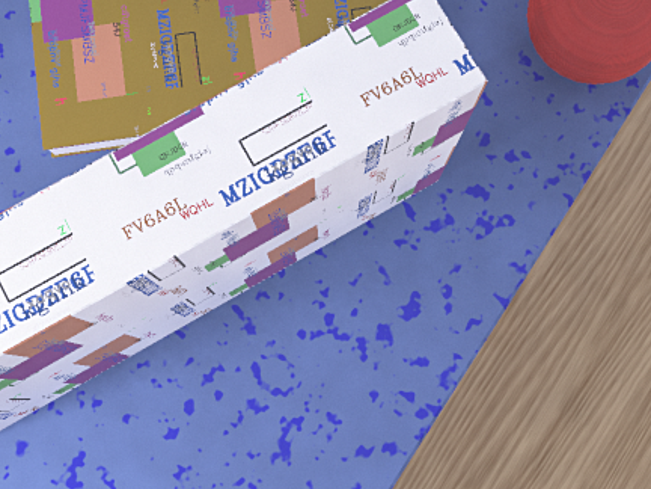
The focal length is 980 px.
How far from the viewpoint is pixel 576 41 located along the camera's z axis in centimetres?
54.8

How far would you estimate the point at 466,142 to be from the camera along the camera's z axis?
60.3 centimetres

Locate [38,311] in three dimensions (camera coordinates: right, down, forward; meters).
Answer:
(-0.115, 0.027, 0.396)

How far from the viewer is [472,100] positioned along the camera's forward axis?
1.410 ft

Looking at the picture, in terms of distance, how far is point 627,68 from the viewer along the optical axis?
0.559 meters

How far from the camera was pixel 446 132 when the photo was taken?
46.6cm

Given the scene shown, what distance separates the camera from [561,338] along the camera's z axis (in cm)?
152.9

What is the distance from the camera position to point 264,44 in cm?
59.2

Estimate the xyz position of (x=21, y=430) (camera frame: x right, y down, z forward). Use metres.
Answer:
(-0.176, 0.108, 0.577)

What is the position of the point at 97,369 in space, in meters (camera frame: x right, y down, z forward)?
(-0.129, 0.070, 0.559)

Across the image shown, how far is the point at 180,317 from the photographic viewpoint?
1.802 ft

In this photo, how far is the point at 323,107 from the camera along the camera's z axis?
409 millimetres

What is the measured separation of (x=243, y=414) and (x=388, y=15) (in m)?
0.265

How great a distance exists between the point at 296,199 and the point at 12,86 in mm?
272
